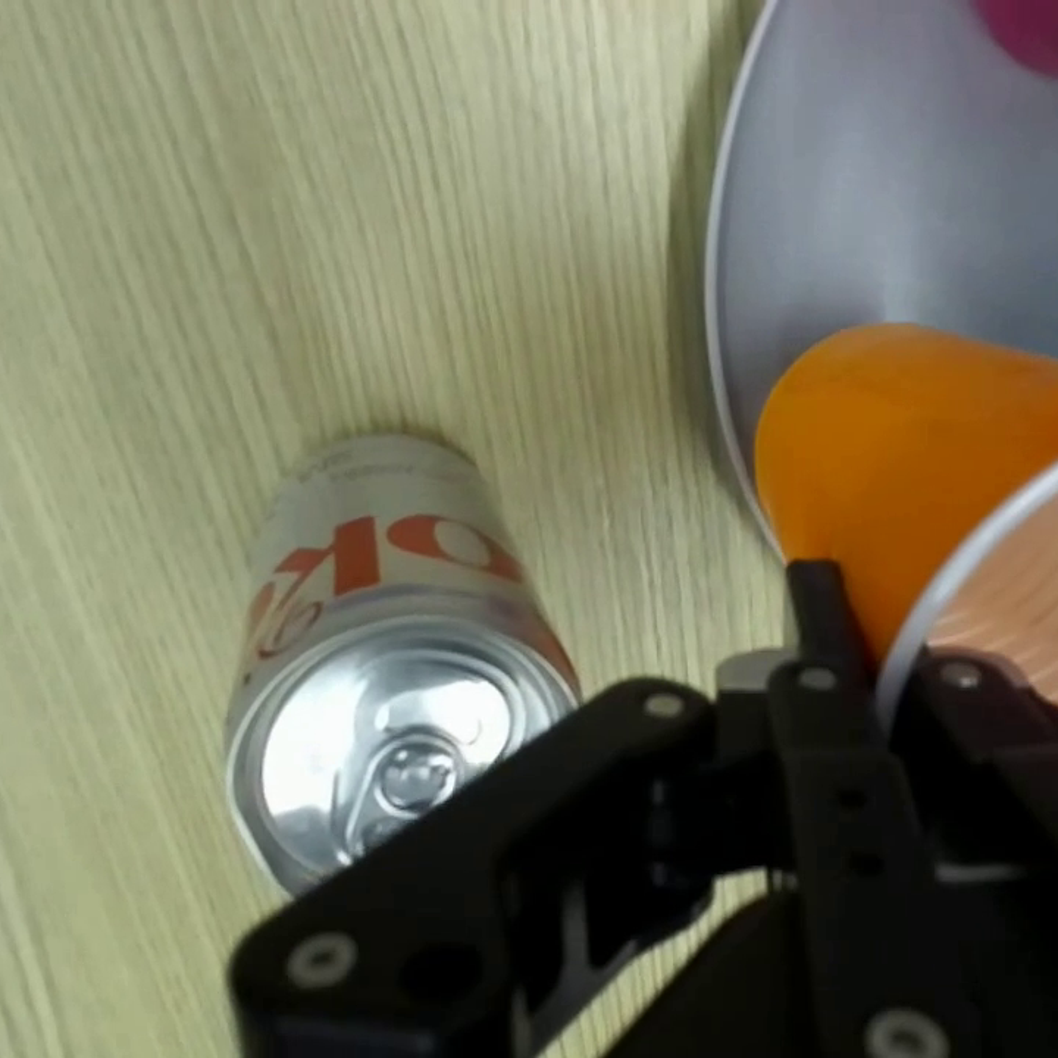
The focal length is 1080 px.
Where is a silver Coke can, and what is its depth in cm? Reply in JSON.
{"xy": [379, 506], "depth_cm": 19.8}
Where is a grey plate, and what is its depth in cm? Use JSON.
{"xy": [879, 193], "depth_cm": 26.0}
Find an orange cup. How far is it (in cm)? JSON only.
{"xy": [908, 443], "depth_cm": 16.1}
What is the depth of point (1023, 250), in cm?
27.5
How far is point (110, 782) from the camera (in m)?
0.268
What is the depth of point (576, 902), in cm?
10.8
